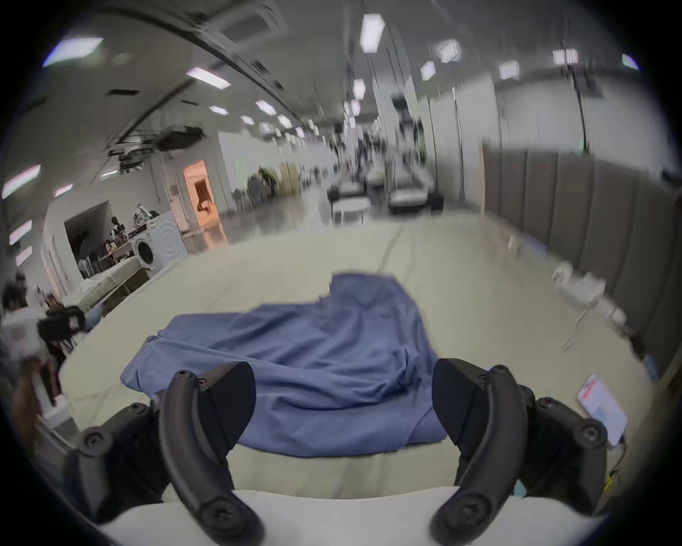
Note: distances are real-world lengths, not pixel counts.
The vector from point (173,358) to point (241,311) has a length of 8.4 inches.
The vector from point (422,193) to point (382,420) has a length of 96.6 inches.
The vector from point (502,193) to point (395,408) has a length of 38.2 inches.
